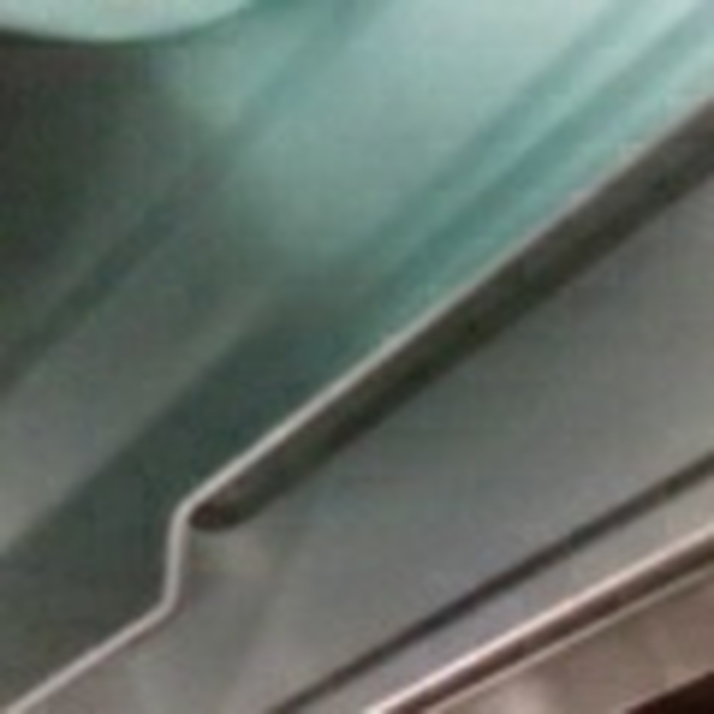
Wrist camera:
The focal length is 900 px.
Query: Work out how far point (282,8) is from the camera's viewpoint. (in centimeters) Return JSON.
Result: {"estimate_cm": 9.9}
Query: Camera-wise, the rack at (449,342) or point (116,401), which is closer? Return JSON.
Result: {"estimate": "point (116,401)"}
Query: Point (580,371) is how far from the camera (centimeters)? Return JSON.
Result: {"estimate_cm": 13.4}
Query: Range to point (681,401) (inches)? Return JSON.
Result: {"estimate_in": 4.8}
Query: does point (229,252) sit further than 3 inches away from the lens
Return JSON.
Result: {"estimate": true}
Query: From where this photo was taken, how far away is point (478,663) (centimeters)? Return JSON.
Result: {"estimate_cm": 13.3}
